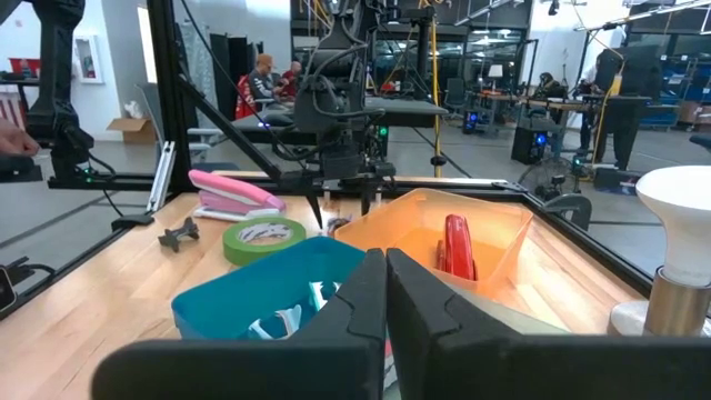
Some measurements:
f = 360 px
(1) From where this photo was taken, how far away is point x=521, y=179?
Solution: Roughly 106.0in from the viewpoint.
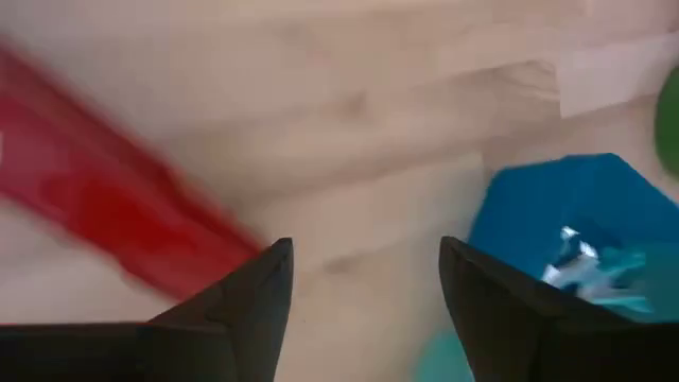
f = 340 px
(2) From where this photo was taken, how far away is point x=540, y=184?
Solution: Roughly 8.0in from the viewpoint.
